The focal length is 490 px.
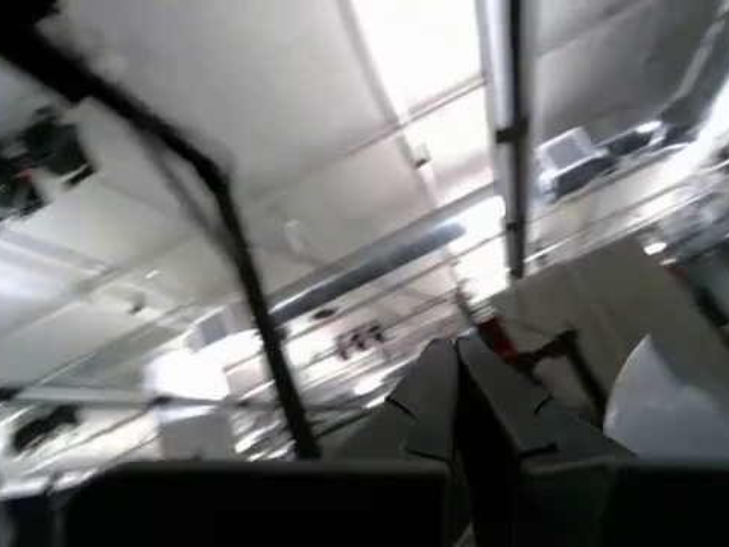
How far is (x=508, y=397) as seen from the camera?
0.241 ft

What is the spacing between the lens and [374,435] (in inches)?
2.52

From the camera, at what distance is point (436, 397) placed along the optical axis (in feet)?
0.245

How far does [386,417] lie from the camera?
0.069 m

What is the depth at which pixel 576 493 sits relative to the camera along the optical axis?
1.73 inches

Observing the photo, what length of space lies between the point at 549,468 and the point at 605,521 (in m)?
0.015

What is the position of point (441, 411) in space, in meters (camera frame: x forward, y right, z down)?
(0.070, 0.011, 0.020)

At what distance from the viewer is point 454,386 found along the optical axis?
80 mm

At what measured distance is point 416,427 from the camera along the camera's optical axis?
65 millimetres

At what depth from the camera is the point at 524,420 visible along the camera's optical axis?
6.6 cm

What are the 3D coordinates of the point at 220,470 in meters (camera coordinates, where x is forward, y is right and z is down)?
(0.036, -0.010, 0.014)

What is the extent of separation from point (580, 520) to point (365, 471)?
2.2cm

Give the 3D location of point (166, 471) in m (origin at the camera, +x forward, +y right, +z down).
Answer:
(0.036, -0.014, 0.014)

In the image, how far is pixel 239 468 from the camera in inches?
1.43
